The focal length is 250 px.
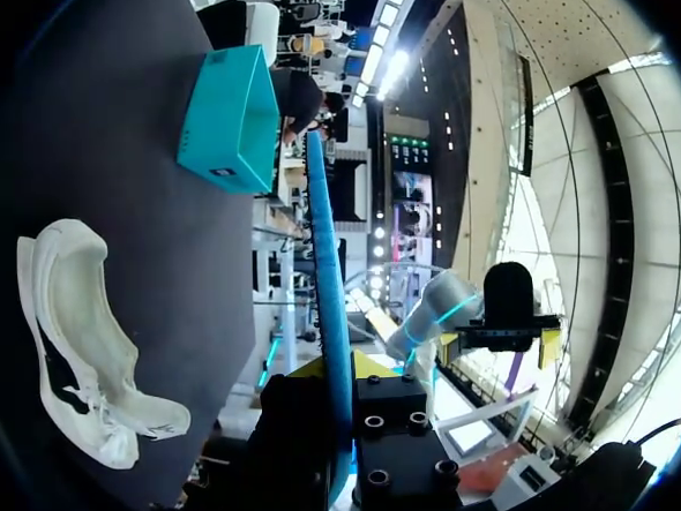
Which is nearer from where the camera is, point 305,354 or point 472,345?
point 472,345

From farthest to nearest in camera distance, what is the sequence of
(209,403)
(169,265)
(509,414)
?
(509,414) > (209,403) > (169,265)

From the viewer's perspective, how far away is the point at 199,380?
459 mm

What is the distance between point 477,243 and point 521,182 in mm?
1886

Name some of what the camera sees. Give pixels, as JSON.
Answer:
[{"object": "insole", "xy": [327, 265]}]

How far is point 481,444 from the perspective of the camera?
1941mm

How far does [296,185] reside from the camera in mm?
2353

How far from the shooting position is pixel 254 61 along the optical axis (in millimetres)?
374

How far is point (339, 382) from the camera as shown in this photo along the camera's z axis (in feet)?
0.224

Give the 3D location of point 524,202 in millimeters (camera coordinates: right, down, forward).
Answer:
(4127, -1213, 4256)

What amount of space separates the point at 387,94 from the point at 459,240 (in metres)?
4.792

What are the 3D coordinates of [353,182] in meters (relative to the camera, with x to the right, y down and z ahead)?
(0.371, -2.062, 6.713)

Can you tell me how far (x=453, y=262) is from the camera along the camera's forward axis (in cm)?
593.5

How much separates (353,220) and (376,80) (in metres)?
4.346

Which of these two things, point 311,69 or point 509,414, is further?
point 311,69

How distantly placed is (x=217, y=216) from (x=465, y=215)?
6.031 m

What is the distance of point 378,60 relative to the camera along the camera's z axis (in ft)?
16.403

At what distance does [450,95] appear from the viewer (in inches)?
207.53
